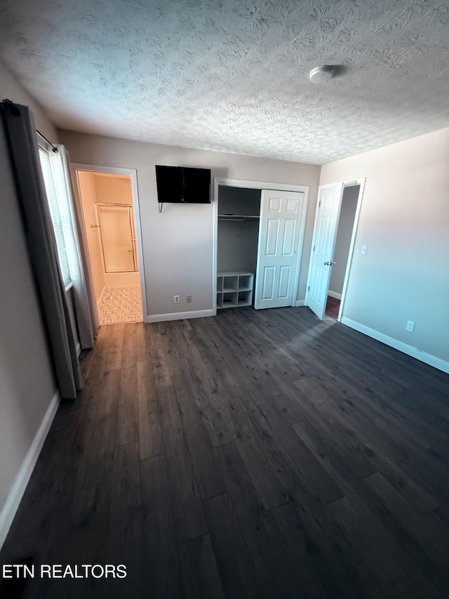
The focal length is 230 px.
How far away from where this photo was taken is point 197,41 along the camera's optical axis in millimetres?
1290

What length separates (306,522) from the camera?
1209 mm

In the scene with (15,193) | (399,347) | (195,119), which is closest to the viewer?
(15,193)

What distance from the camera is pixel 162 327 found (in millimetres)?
3461

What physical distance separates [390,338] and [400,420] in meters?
1.47

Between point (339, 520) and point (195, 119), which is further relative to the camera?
point (195, 119)

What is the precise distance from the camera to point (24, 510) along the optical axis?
1.21 m

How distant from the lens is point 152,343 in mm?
2992

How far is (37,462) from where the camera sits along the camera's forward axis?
1.47 m

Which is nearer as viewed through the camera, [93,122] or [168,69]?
[168,69]

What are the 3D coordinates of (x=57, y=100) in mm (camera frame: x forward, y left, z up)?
(1971, 1419, 1691)

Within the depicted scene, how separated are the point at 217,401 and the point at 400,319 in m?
2.53

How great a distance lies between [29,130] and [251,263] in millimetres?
3704

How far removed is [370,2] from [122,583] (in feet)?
8.98

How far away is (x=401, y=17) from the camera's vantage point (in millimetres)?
1093

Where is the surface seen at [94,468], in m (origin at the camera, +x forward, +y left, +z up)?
(1.44, 0.81, -1.05)

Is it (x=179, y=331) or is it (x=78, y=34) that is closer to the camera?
(x=78, y=34)

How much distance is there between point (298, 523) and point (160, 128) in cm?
348

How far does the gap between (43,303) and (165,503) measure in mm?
1577

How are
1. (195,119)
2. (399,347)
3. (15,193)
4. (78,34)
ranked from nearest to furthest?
(78,34) → (15,193) → (195,119) → (399,347)

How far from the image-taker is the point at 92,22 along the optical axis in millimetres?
1168

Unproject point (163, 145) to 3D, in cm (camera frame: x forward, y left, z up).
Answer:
(306, 81, 203)

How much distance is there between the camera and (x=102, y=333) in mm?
3238
